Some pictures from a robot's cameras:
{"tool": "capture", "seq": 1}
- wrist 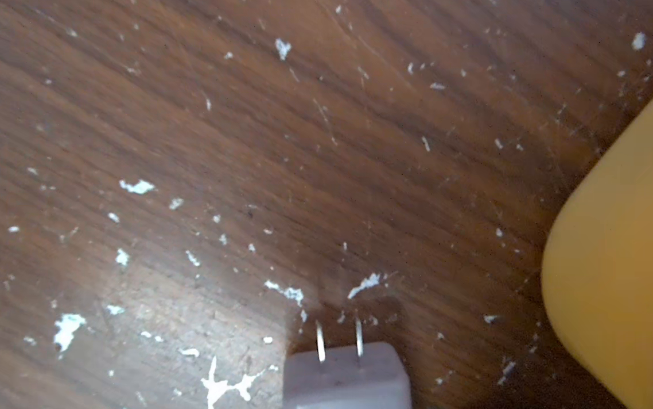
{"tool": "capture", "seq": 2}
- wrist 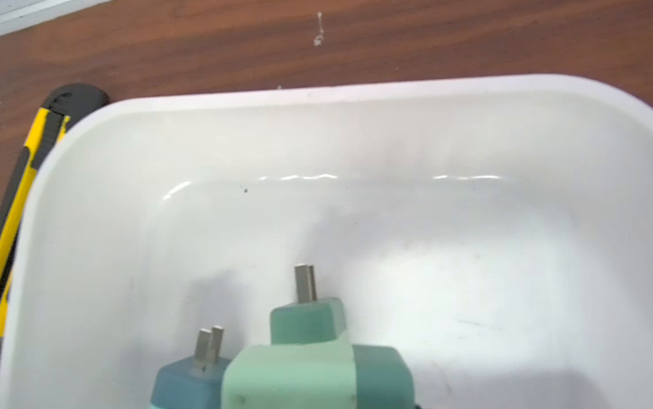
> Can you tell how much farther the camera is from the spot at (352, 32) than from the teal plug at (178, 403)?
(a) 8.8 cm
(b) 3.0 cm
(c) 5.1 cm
a
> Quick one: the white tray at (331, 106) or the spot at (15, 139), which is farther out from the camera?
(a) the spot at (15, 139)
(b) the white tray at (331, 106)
a
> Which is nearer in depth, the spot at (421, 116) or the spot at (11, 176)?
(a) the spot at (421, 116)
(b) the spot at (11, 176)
a
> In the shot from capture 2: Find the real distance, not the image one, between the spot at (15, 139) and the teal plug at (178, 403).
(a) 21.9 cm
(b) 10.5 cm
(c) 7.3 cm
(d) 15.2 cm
a
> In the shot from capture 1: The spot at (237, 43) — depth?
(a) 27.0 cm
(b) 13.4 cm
b
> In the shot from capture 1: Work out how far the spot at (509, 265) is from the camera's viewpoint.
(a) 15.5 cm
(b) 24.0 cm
a
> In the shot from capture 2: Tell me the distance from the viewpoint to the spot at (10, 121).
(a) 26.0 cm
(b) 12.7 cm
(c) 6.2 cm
a
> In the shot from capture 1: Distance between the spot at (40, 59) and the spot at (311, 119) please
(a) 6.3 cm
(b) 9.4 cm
b
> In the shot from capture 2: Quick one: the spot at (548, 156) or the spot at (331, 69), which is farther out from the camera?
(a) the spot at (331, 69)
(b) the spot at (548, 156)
a
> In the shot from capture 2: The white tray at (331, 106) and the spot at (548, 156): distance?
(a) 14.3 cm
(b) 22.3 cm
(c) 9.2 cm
c
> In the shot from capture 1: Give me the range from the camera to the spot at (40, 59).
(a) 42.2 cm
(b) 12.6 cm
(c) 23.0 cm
b
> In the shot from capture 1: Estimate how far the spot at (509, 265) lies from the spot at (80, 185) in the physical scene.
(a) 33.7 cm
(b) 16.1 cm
b
